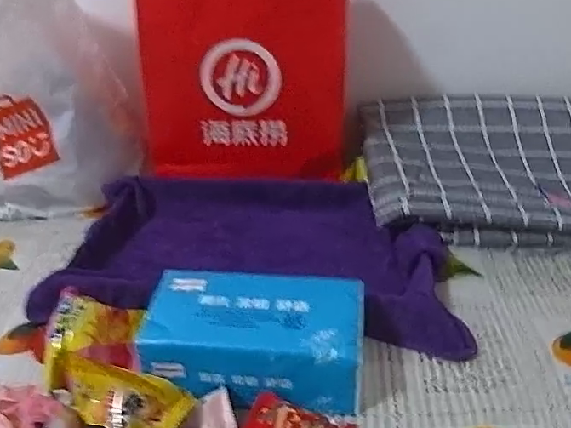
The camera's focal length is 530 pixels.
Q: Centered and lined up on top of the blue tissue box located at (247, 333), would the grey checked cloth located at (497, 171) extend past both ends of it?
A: yes
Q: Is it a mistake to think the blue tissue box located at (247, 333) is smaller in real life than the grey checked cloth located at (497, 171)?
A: no
